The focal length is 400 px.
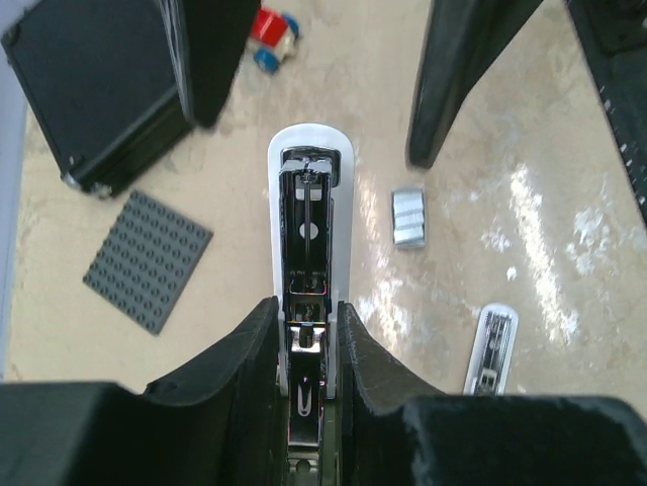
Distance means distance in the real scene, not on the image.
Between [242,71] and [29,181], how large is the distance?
340 millimetres

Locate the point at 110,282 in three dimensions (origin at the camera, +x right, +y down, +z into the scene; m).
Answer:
(-0.252, 0.042, 0.449)

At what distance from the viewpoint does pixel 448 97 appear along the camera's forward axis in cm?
9.5

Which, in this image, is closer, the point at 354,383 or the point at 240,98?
the point at 354,383

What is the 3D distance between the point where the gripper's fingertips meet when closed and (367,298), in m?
0.227

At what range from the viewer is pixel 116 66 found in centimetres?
45.2

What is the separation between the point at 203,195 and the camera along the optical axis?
450 mm

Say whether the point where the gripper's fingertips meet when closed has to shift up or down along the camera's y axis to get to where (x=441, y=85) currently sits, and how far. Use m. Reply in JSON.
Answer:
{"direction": "up", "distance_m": 0.063}

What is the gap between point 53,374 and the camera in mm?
457

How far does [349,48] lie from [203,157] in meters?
0.208

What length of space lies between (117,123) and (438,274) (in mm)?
376

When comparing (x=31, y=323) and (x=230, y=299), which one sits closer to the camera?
(x=230, y=299)

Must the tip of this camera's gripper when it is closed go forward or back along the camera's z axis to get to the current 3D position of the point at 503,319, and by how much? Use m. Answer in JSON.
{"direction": "forward", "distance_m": 0.177}

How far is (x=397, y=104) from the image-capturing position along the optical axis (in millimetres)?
405

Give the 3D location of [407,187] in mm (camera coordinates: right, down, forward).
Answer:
(75, -56, 377)

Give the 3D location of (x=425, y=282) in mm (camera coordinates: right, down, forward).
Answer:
(86, 33, 358)

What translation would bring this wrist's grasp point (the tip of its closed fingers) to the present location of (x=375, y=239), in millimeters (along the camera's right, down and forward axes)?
(52, -31, 232)

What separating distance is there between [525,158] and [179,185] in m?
0.371

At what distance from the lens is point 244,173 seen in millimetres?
441

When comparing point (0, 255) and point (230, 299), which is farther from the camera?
point (0, 255)

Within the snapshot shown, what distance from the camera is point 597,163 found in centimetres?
33.7

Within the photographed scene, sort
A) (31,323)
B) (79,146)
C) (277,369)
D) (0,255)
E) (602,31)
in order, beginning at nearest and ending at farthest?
(277,369) < (602,31) < (79,146) < (31,323) < (0,255)

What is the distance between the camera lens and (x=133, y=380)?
16.64 inches

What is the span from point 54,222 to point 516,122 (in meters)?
0.561

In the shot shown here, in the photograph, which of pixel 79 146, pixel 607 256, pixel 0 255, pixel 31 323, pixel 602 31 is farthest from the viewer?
pixel 0 255

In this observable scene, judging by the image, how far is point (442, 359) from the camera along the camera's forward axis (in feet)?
1.114

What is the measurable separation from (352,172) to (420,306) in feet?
0.808
